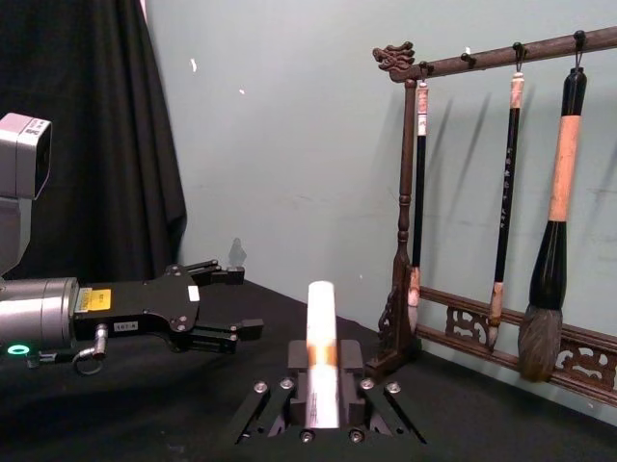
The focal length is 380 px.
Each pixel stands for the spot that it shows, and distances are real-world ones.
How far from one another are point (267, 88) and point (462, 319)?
48.3 cm

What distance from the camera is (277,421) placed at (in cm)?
12.2

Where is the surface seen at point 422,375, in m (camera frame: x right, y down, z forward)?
(0.134, 0.166, 0.433)

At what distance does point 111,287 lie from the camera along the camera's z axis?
32.4cm

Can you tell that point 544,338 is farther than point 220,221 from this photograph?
No

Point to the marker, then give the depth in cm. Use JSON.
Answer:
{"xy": [321, 336], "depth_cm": 15.9}

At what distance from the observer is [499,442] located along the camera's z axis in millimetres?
331

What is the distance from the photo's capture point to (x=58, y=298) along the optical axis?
0.939 ft

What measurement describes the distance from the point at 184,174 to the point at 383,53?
62.8 cm

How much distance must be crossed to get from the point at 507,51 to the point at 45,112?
2.861ft

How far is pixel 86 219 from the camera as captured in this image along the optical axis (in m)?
0.876

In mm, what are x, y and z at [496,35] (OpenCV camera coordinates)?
(194, -200, 382)

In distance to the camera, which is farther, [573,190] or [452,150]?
[452,150]

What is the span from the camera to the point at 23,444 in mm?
332

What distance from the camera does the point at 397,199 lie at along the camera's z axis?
1.629 feet

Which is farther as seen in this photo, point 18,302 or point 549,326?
point 549,326

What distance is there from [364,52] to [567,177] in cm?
31.3

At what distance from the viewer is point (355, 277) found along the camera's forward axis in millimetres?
567
